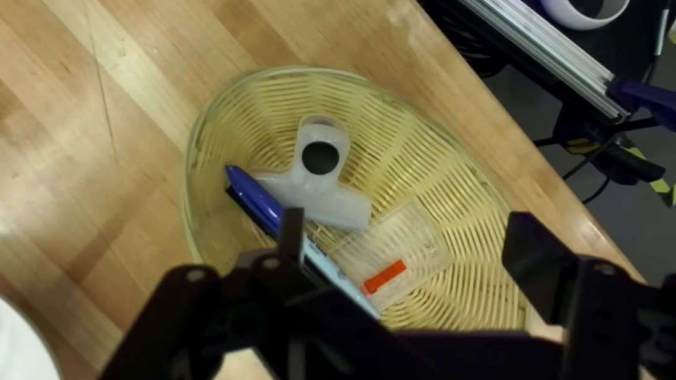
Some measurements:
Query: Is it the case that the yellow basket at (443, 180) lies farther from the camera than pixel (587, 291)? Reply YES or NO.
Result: YES
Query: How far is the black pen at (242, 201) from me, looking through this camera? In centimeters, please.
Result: 28 centimeters
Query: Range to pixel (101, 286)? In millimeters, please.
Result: 286 millimeters
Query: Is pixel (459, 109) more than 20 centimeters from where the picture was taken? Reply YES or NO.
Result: YES
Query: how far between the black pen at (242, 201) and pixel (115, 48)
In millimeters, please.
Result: 132 millimeters
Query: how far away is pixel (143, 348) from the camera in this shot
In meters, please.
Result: 0.09 meters
